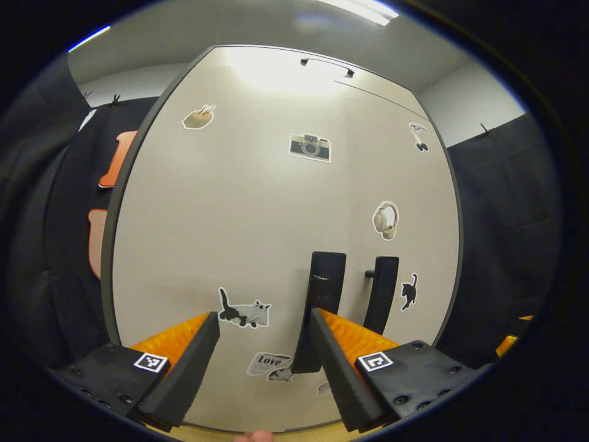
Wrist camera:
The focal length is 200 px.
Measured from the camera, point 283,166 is 20 cm away.
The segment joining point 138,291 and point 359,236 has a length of 24 cm.
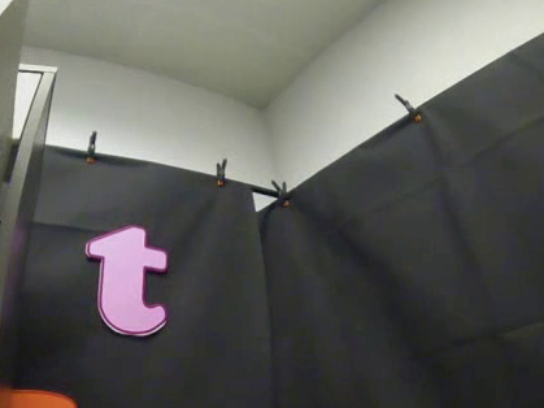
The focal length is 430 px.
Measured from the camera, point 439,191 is 70 cm away.
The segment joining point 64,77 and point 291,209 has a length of 127 cm.
